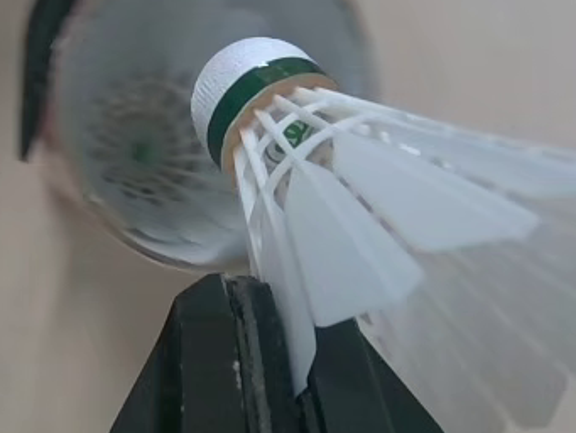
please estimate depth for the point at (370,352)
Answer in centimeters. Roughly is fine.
7 cm

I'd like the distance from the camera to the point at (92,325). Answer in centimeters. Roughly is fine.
22 cm

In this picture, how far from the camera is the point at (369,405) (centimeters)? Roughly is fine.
7 cm

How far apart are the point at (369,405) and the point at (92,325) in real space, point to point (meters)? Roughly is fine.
0.17 m

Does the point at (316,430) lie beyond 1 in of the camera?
yes

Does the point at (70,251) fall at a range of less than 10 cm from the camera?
no

